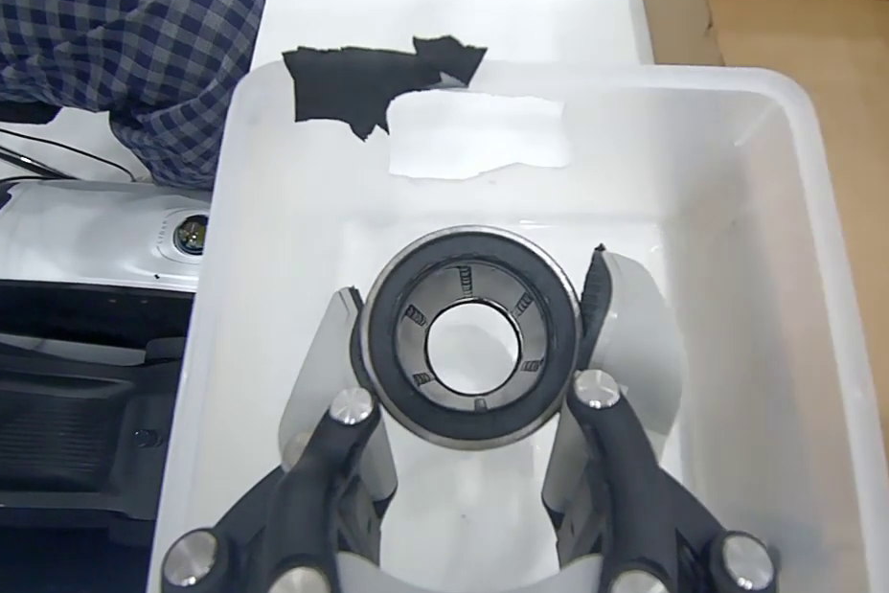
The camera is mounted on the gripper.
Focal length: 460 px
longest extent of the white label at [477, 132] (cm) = 6.9
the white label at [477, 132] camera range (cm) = 17.8
